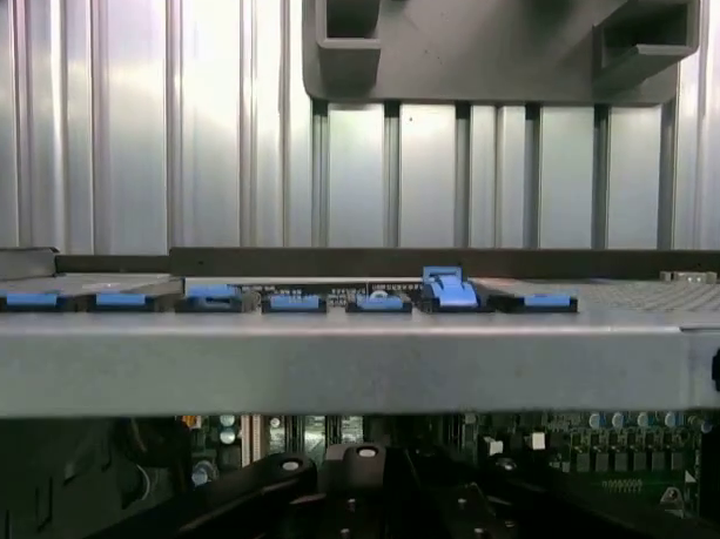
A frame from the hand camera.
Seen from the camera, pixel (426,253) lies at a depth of 24.4 centimetres.
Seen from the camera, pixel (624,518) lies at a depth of 7.8 centimetres.
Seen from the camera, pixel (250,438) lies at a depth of 23.0 centimetres.
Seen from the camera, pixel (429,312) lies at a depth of 11.1 centimetres.
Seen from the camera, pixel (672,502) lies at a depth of 24.7 centimetres.
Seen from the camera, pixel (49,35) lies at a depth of 24.3 centimetres.
